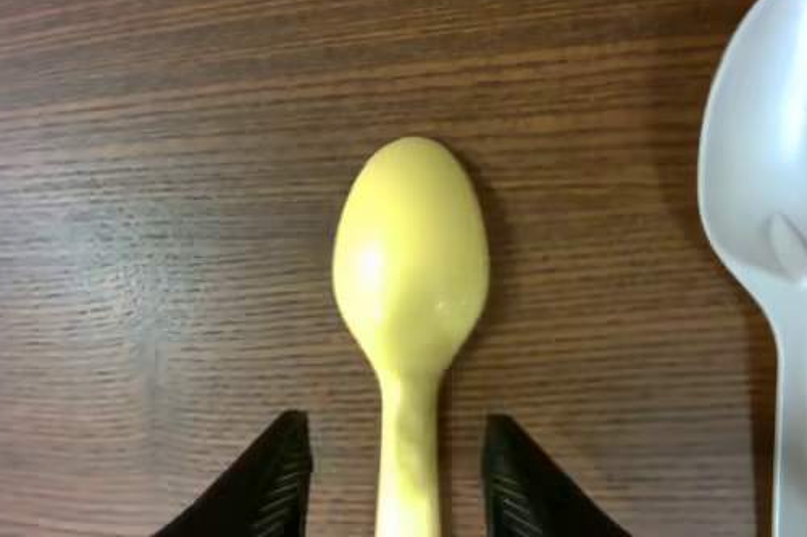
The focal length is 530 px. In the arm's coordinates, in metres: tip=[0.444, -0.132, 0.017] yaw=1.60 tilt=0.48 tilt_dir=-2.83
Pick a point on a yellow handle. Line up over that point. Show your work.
Yellow handle: at (409, 478)
Where the gripper would land: (404, 414)
Offset right in the image: about 0.001 m
Offset up in the image: about -0.013 m
Image right, in the arm's axes = (cos(yaw), sin(yaw)) = (cos(1.60), sin(1.60)) = (-0.029, 1.000)
Image up, in the arm's axes = (-sin(yaw), cos(yaw)) = (-1.000, -0.029)
Move = offset right * image right + offset up * image up = 0.001 * (-0.029, 1.000) + (-0.013) * (-1.000, -0.029) = (0.013, 0.001) m
New position = tip + move = (0.444, -0.132) + (0.013, 0.001) = (0.457, -0.131) m
Length of the move = sqrt(0.013^2 + 0.001^2) = 0.013 m
Lined up before the move (within 0.02 m)? 0.013 < 0.02, so yes
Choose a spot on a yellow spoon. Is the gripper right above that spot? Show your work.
Yellow spoon: at (409, 257)
Where the gripper would land: (404, 414)
Offset right in the image: about 0.001 m
Offset up in the image: about 0.033 m
Image right, in the arm's axes = (cos(yaw), sin(yaw)) = (cos(1.60), sin(1.60)) = (-0.029, 1.000)
Image up, in the arm's axes = (-sin(yaw), cos(yaw)) = (-1.000, -0.029)
Move = offset right * image right + offset up * image up = 0.001 * (-0.029, 1.000) + 0.033 * (-1.000, -0.029) = (-0.033, 0.000) m
New position = tip + move = (0.444, -0.132) + (-0.033, 0.000) = (0.411, -0.132) m
Length of the move = sqrt((-0.033)^2 + 0.000^2) = 0.033 m
Lined up (within 0.02 m)? 0.033 >= 0.02, so no
